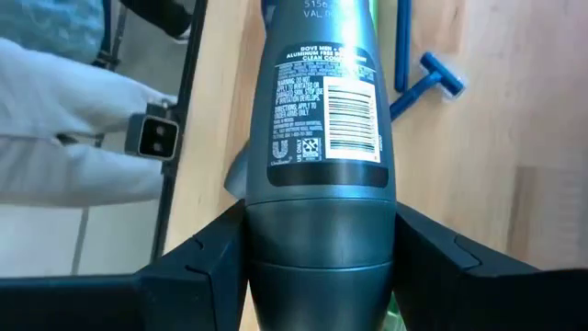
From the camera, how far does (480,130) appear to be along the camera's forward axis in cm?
21.3

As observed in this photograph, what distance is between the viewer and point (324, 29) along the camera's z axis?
83mm

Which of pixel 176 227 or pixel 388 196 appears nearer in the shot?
pixel 388 196

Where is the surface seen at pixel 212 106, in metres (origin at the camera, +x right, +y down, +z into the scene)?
(-0.090, -0.065, 0.336)

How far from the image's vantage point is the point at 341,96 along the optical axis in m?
0.079

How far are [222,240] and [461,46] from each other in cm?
23.5

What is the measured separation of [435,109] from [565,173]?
89 millimetres

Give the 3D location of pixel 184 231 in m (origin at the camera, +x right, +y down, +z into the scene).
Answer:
(-0.122, 0.074, 0.335)

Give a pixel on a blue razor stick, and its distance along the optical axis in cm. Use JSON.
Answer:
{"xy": [426, 80], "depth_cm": 21.7}

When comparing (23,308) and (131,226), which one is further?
(131,226)

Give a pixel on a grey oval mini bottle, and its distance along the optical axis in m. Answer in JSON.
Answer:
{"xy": [322, 165], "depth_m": 0.075}

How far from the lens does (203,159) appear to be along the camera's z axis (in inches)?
13.10

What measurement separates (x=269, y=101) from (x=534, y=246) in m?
0.208

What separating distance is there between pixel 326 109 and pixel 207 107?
287mm

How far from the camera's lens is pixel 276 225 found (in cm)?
7.5

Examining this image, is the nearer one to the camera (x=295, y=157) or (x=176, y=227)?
(x=295, y=157)

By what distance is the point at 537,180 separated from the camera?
0.194m

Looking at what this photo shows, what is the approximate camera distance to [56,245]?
6.177 feet

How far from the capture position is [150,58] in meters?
1.902
